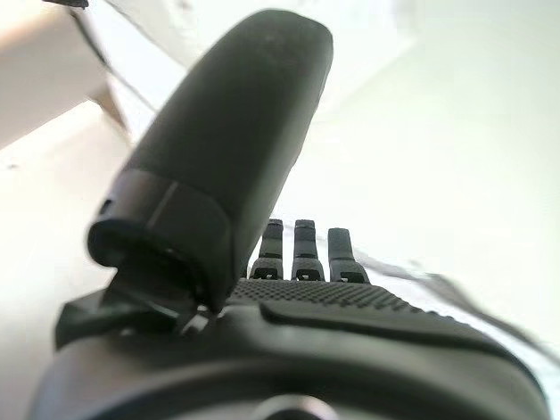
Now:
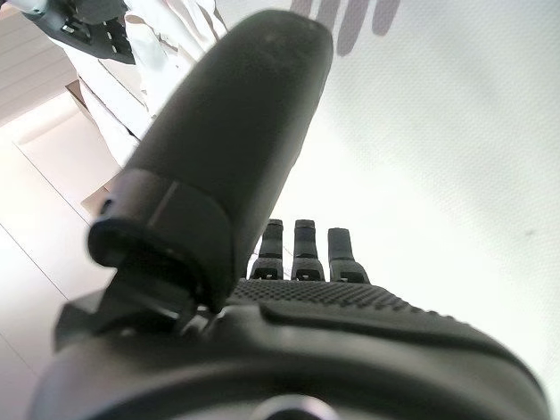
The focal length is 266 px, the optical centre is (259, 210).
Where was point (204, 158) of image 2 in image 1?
on the gripper
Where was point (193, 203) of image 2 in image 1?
on the gripper
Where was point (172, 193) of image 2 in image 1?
on the gripper
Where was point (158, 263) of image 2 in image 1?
on the gripper
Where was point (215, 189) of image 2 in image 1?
on the gripper
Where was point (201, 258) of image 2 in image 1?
on the gripper
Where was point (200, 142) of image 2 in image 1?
on the gripper
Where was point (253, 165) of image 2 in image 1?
on the gripper
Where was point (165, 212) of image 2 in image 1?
on the gripper
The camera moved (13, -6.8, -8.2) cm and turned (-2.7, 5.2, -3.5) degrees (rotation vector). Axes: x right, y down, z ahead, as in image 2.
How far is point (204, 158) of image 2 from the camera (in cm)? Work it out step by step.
In image 1: it moves with the camera, so can't triangulate
Depth by eye ≈ 5.7 cm
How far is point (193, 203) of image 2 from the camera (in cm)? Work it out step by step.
In image 1: it moves with the camera, so can't triangulate
Depth by eye ≈ 5.3 cm
